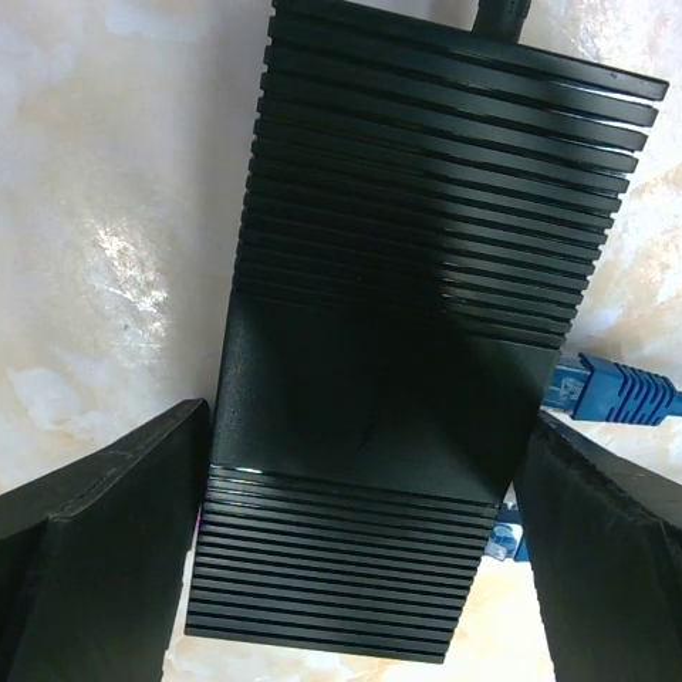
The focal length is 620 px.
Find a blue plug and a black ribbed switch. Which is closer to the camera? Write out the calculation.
Blue plug: pixel (613, 391), depth ≈ 13.5 cm
Black ribbed switch: pixel (409, 284), depth ≈ 11.2 cm
Comparison: 11.2 < 13.5
Answer: black ribbed switch
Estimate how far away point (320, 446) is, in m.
0.126
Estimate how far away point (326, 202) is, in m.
0.105
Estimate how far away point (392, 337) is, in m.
0.117
